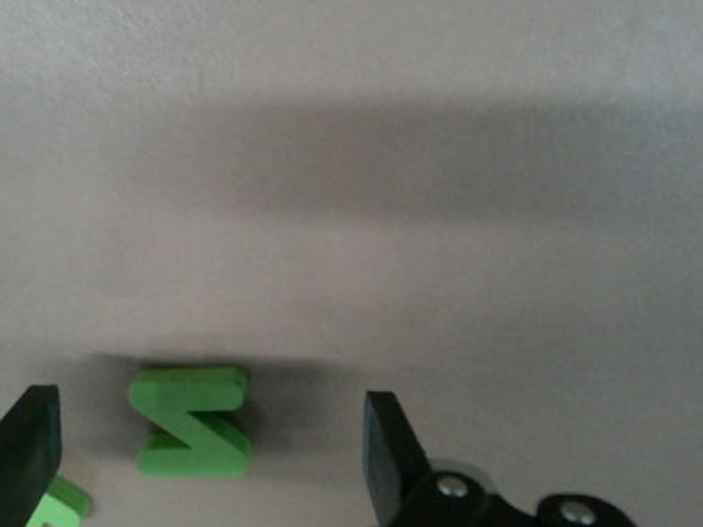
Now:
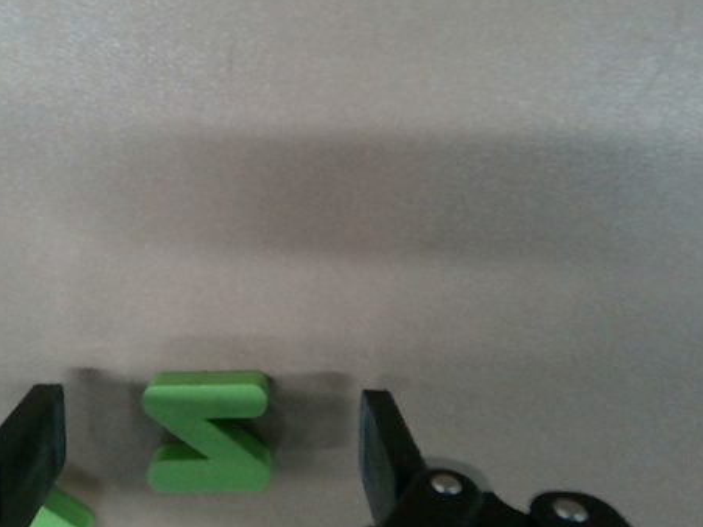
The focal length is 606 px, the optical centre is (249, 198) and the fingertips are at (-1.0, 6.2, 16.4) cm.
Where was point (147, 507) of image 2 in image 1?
[138, 490]
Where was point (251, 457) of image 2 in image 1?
[230, 446]
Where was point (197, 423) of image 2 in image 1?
[179, 415]
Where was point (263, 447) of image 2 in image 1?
[243, 436]
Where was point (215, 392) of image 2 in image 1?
[196, 387]
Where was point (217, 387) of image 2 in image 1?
[197, 382]
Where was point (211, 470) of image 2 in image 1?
[193, 457]
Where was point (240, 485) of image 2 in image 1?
[221, 471]
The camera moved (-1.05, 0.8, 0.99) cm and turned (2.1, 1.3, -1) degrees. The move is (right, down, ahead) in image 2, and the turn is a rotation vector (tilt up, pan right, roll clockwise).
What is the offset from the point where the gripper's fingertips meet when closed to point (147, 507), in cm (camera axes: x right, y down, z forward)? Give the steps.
Match in image 1: (138, 490)
Lens distortion: small
With the camera's turn undone = (138, 490) rotated by (-2.1, -1.3, 1) degrees = (116, 517)
Shift in x = 116 - 147 = -31 px
Pixels from centre = 116 - 249 = -133 px
Depth = (focal length * move right - pixels from centre * move ahead) / shift = (606 * (-1.05) - (-133) * 0.99) / (-31) = (-636.3 - (-131.67)) / (-31) = -504.63 / (-31) = 16.3 cm
Right of the camera = (x - centre x) * depth / focal length = (147 - 249) * 16.3 / 606 = -2.7 cm
Down from the camera = (y - centre y) * depth / focal length = (507 - 198) * 16.3 / 606 = 8.3 cm
Offset = (right, down, depth) - fingertips = (-2.7, 8.3, 16.3) - (-1.0, 6.2, 16.4) = (-1.7, 2.1, -0.1) cm
Between the fingers? no
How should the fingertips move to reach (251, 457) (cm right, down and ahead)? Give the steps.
Match in image 1: (230, 446)
Lens distortion: small
With the camera's turn undone = (230, 446) rotated by (-2.1, -1.3, 1) degrees = (211, 472)
Shift in x = 211 - 251 = -40 px
Pixels from centre = 211 - 249 = -38 px
Depth = (focal length * move right - pixels from centre * move ahead) / shift = (606 * (-1.05) - (-38) * 0.99) / (-40) = (-636.3 - (-37.62)) / (-40) = -598.68 / (-40) = 15.0 cm
Right of the camera = (x - centre x) * depth / focal length = (251 - 249) * 15.0 / 606 = 0.0 cm
Down from the camera = (y - centre y) * depth / focal length = (457 - 198) * 15.0 / 606 = 6.4 cm
Offset = (right, down, depth) - fingertips = (0.0, 6.4, 15.0) - (-1.0, 6.2, 16.4) = (1.0, 0.2, -1.4) cm
Between the fingers? yes
